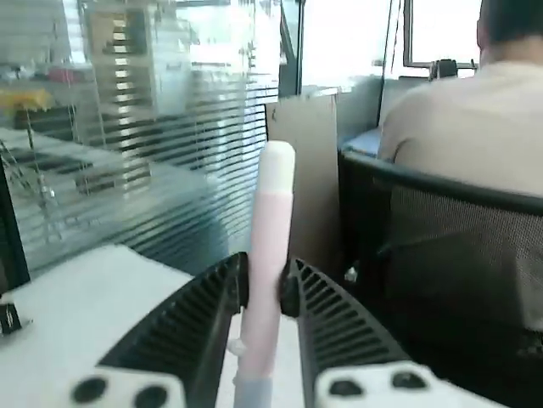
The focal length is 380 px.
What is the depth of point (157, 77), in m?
0.899
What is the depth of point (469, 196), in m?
0.623
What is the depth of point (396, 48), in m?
2.203
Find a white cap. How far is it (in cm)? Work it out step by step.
Position in the image: (277, 156)
Endpoints: (274, 191), (279, 141)
Size in pixels = √((279 - 274)² + (191 - 141)²) = 50 px
True size ≈ 1.7 cm
Distance from the camera = focal length × true size / size in pixels = 380 × 1.7 / 50 = 12.9 cm
